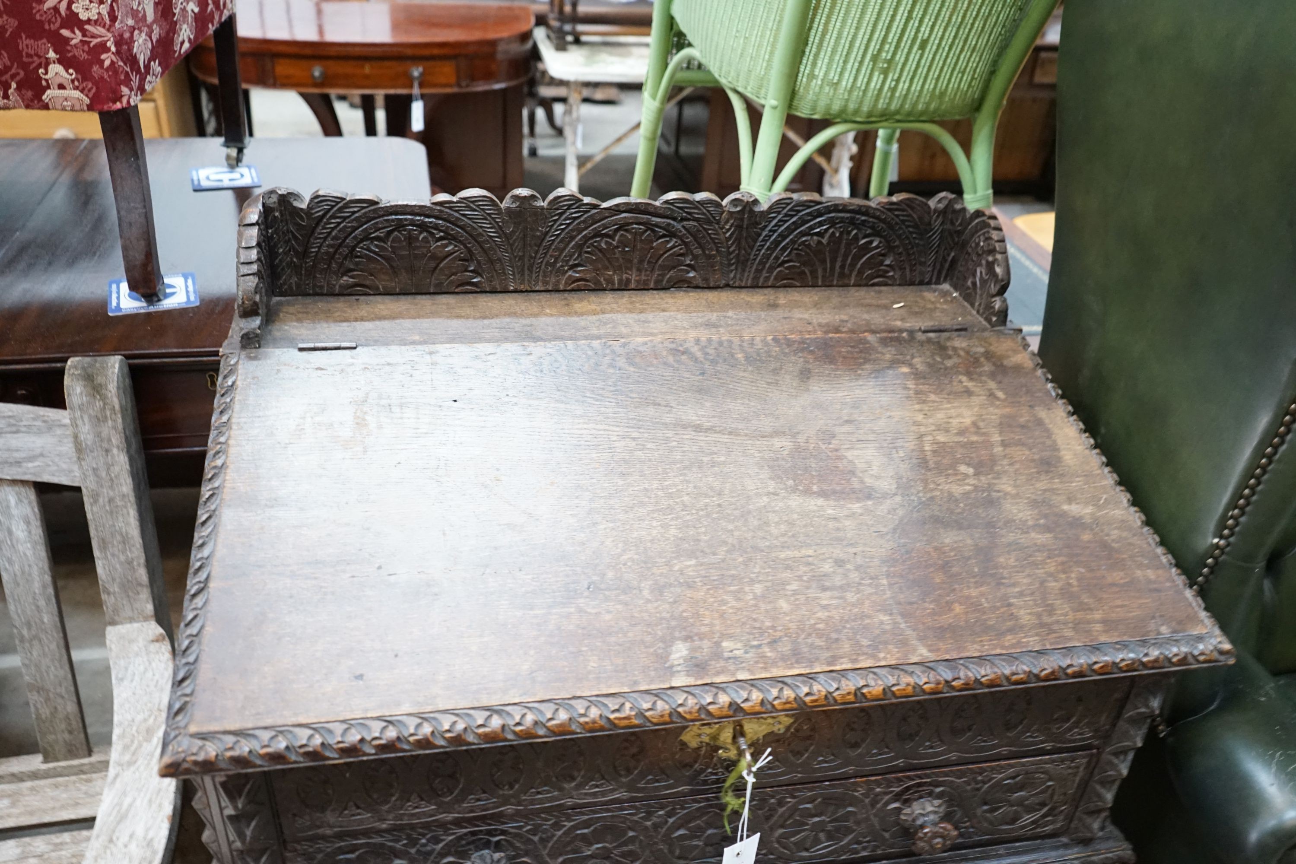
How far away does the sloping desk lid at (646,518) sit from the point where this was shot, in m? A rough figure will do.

Roughly 1.20 m from the viewpoint.

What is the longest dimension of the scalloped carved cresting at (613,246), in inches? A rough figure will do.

It measures roughly 30 in.

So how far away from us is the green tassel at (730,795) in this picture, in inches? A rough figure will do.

Maybe 47 in.

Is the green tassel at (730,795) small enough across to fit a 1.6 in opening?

yes

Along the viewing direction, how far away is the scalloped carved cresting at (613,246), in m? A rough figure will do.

Somewhere near 1.46 m.

